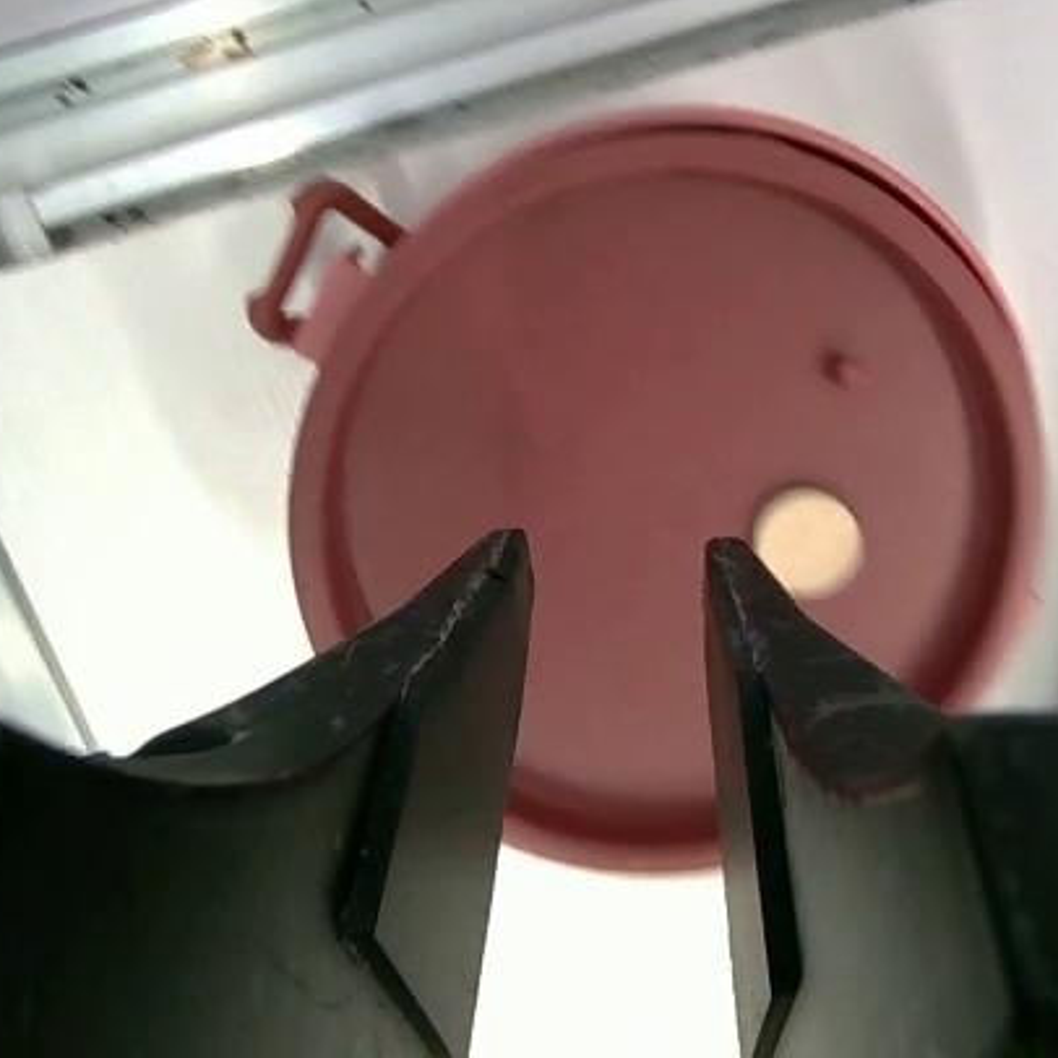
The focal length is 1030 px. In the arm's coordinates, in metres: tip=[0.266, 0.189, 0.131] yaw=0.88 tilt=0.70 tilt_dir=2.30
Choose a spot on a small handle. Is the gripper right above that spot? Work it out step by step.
Small handle: at (324, 196)
Spot straight below the gripper: (591, 475)
Offset right in the image ≈ -0.054 m
Offset up in the image ≈ 0.055 m
Image right, in the arm's axes = (cos(yaw), sin(yaw)) = (cos(0.88), sin(0.88)) = (0.637, 0.771)
Image up, in the arm's axes = (-sin(yaw), cos(yaw)) = (-0.771, 0.637)
Move = offset right × image right + offset up × image up = -0.054 × (0.637, 0.771) + 0.055 × (-0.771, 0.637) = (-0.077, -0.007) m
Target = tip + move = (0.266, 0.189) + (-0.077, -0.007) = (0.189, 0.182) m
Length of the move = √((-0.077)² + (-0.007)²) = 0.077 m
Lined up (within 0.02 m)? 0.077 ≥ 0.02, so no
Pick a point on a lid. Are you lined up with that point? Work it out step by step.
Lid: at (678, 329)
Spot straight below the gripper: (591, 475)
Offset right in the image ≈ 0.017 m
Offset up in the image ≈ 0.028 m
Image right, in the arm's axes = (cos(yaw), sin(yaw)) = (cos(0.88), sin(0.88)) = (0.637, 0.771)
Image up, in the arm's axes = (-sin(yaw), cos(yaw)) = (-0.771, 0.637)
Move = offset right × image right + offset up × image up = 0.017 × (0.637, 0.771) + 0.028 × (-0.771, 0.637) = (-0.011, 0.031) m
Target = tip + move = (0.266, 0.189) + (-0.011, 0.031) = (0.255, 0.220) m
Length of the move = √((-0.011)² + 0.031²) = 0.033 m
Lined up (within 0.02 m)? 0.033 ≥ 0.02, so no
